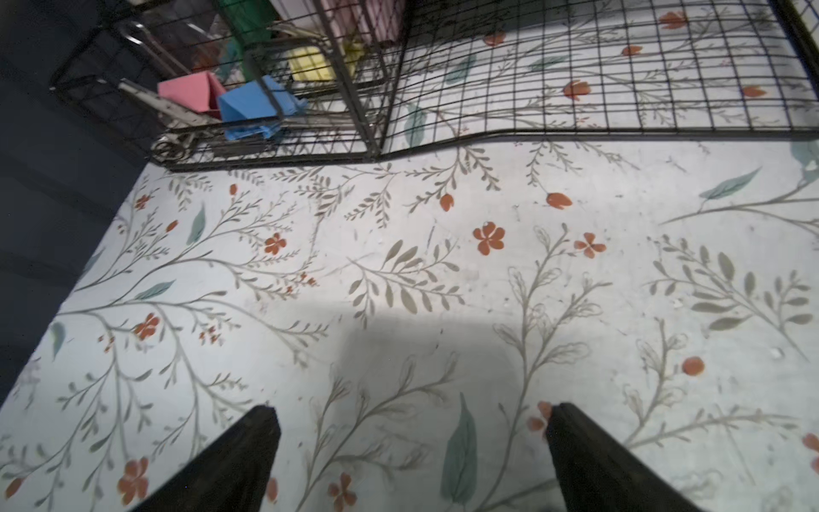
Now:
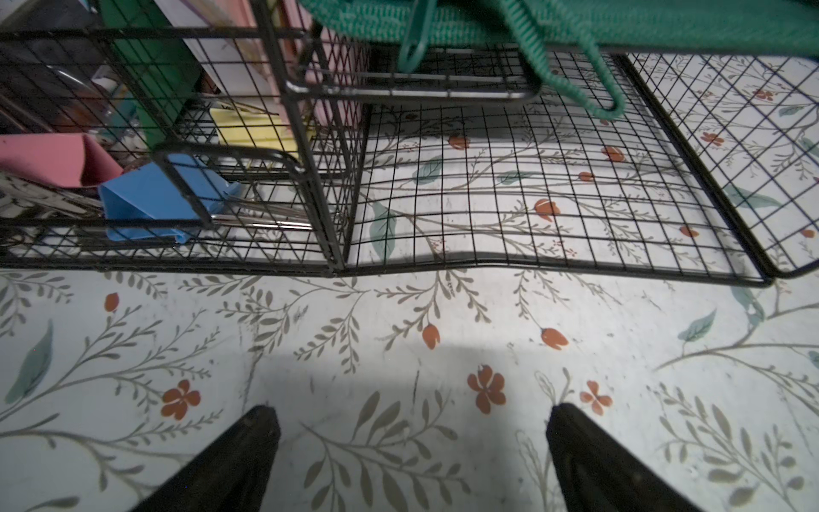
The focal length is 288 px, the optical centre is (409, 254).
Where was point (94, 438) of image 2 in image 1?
[231, 263]
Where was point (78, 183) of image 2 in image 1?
[208, 107]
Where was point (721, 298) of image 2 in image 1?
[772, 157]
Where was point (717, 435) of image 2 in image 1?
[716, 277]
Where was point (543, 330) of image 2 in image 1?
[549, 195]
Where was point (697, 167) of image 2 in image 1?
[785, 14]
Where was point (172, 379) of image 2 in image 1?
[270, 233]
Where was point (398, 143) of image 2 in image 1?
[435, 49]
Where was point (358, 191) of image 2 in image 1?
[394, 95]
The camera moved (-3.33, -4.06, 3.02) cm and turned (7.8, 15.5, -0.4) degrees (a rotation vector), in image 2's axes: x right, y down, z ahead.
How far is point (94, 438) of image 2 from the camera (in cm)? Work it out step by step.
Same point in image 1: (231, 263)
Lens distortion: small, but non-square pixels can throw off triangulation
Depth ≈ 11.1 cm
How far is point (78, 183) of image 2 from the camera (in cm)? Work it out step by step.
Same point in image 1: (208, 107)
Lens distortion: small, but non-square pixels can throw off triangulation
Depth ≈ 13.8 cm
